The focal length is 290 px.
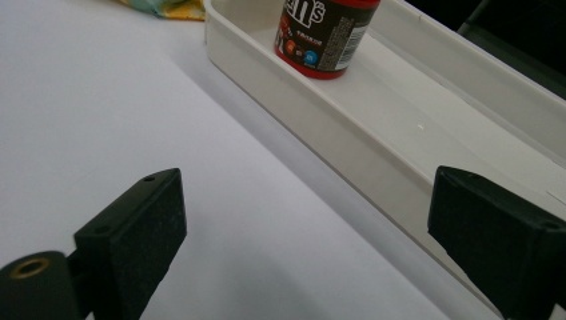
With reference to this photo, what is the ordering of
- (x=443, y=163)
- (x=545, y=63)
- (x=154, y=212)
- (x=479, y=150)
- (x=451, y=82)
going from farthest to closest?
(x=545, y=63) > (x=451, y=82) > (x=479, y=150) > (x=443, y=163) > (x=154, y=212)

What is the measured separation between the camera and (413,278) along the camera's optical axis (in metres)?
0.149

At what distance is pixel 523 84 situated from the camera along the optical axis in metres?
0.242

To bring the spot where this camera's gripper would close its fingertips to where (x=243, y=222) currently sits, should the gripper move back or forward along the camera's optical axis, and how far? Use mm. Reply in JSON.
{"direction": "forward", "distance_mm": 29}

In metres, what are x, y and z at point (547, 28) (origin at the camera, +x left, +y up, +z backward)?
(-0.915, 0.452, -0.997)

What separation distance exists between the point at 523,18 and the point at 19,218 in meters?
1.418

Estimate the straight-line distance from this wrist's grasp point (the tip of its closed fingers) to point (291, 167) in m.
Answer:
0.059

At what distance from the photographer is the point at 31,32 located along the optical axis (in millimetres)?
177

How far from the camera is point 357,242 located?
153 mm

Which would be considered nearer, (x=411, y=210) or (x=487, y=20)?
(x=411, y=210)

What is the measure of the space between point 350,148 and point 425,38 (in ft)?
0.643

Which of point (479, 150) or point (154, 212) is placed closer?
point (154, 212)

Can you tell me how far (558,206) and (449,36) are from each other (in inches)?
6.54

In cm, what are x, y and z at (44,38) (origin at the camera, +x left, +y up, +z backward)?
(14.6, 7.5, -17.8)

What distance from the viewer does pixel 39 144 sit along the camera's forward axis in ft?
0.444

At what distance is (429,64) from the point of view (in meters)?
0.286

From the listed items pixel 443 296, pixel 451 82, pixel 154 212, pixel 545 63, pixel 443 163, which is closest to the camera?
pixel 154 212

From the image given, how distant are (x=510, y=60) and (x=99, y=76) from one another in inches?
52.72

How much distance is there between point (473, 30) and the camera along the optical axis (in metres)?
1.092

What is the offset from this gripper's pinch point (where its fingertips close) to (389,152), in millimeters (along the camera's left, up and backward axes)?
(-43, 10, -29)

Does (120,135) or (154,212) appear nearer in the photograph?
(154,212)

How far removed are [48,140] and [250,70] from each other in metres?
0.112

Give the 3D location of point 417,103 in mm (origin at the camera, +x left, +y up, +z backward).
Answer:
(-116, 49, -250)

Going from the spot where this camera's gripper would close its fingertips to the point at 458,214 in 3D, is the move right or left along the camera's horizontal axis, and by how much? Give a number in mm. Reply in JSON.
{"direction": "right", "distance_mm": 41}

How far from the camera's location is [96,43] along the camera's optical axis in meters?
0.188

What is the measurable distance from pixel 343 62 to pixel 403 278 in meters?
0.157

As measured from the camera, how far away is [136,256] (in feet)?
0.202
